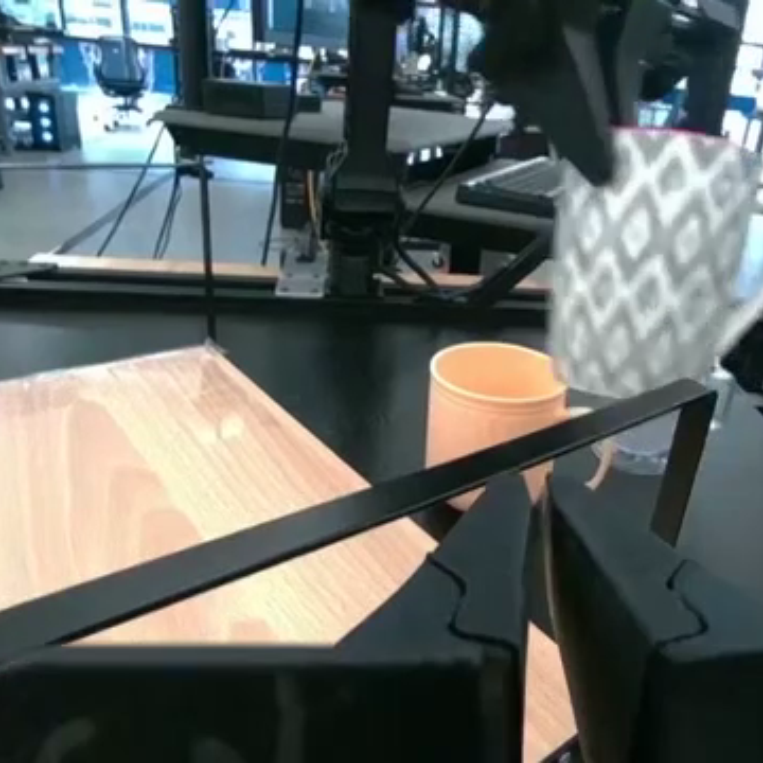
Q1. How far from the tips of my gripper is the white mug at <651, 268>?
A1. 18.2 centimetres.

